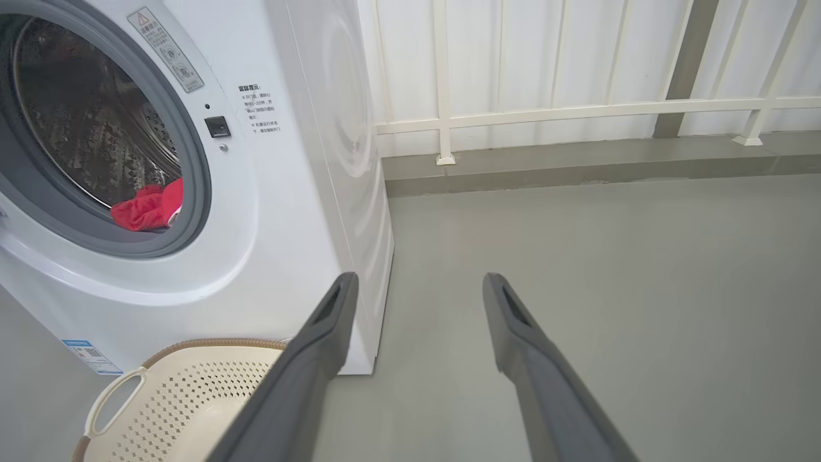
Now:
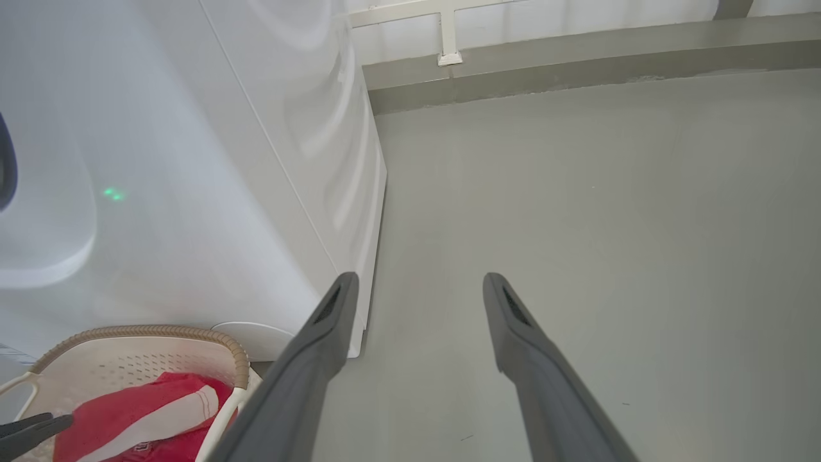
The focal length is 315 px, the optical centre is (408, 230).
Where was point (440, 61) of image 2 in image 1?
[438, 162]
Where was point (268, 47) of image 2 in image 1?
[345, 171]
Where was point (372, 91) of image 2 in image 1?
[387, 180]
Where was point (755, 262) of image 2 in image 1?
[666, 318]
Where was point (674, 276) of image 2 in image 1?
[606, 326]
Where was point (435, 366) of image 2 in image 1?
[428, 386]
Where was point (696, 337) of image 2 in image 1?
[619, 369]
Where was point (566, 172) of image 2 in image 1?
[532, 249]
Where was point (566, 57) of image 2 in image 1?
[534, 163]
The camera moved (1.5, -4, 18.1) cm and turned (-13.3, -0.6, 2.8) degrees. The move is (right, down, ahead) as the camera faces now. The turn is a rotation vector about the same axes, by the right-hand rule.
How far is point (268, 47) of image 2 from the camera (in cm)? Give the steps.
Same point in image 1: (345, 171)
Lens distortion: small
With the camera's turn undone = (345, 171) rotated by (13.3, 0.6, -2.8) degrees = (339, 94)
Shift in x = 339 - 268 = 71 px
Pixels from centre = 339 - 408 = -69 px
Depth = (focal length × move right - pixels from centre × move ahead) / shift = (315 × 1.5 - (-69) × 18.1) / 71 = (472.5 - (-1248.9)) / 71 = 1721.4 / 71 = 24.2 cm
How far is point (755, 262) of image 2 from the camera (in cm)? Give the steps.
Same point in image 1: (666, 318)
Lens distortion: too large to triangulate
Depth by eye ≈ 41.7 cm
